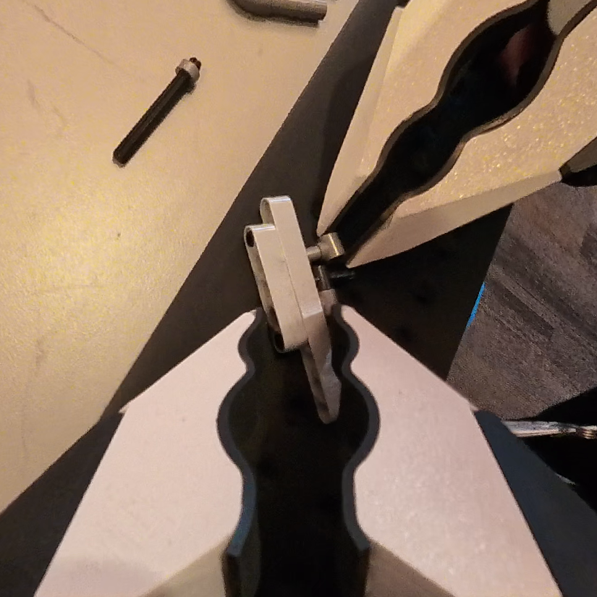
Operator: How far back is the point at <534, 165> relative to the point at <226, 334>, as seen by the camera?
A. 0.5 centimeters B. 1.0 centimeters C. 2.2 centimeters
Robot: C
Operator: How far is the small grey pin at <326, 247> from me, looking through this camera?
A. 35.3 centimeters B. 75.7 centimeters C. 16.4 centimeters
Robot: C
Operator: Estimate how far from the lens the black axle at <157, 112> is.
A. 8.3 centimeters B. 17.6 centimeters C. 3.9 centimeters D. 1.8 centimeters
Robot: B
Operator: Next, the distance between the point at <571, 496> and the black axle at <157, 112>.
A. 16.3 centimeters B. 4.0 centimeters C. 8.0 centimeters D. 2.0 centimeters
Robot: A
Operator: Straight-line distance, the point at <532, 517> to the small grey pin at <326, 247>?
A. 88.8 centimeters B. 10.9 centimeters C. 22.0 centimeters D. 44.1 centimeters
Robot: B
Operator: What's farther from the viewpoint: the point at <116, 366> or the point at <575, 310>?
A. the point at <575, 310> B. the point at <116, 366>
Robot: A
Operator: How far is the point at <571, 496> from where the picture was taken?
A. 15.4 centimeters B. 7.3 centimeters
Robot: B
